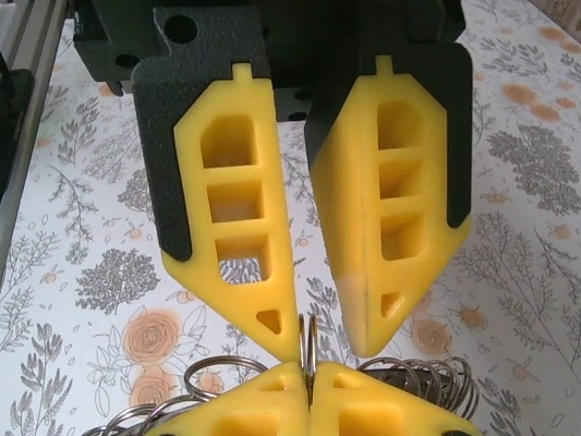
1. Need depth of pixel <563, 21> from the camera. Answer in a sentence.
The distance between the lens and pixel <563, 21> is 642 mm.
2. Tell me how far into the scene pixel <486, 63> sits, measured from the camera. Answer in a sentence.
Looking through the camera, pixel <486, 63> is about 548 mm away.
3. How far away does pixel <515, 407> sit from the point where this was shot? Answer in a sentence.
The camera is separated from pixel <515, 407> by 279 mm.
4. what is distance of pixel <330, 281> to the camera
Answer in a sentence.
Relative to the camera, pixel <330, 281> sits at a depth of 340 mm.
